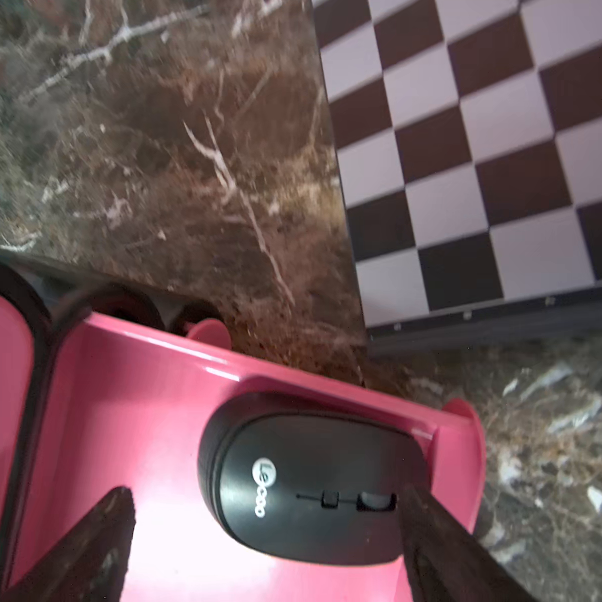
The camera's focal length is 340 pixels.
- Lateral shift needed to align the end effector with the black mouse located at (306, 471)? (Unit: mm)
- 16 millimeters to the right
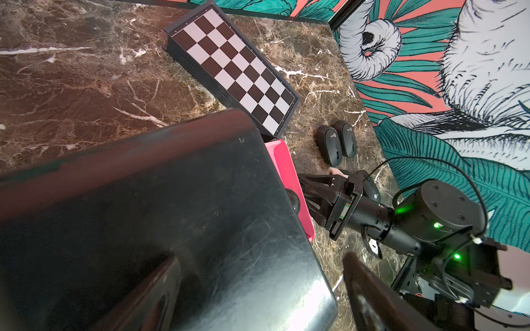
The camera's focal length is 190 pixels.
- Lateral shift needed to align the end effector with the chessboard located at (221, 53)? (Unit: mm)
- 68 millimeters to the left
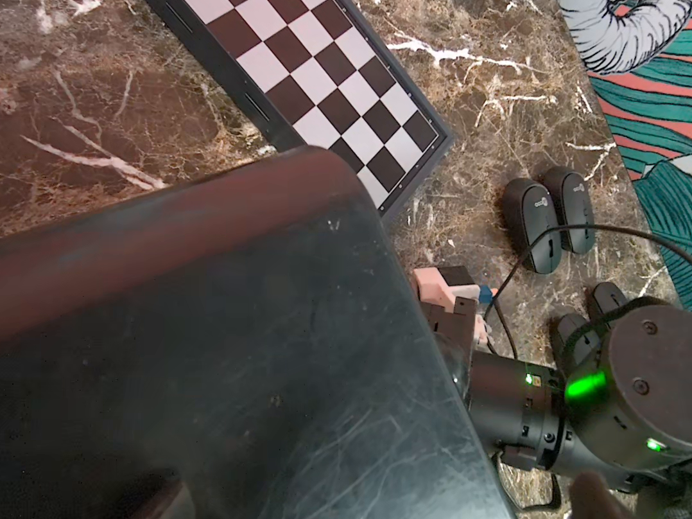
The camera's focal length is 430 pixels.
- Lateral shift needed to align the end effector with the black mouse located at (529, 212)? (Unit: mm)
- 148 millimeters to the right
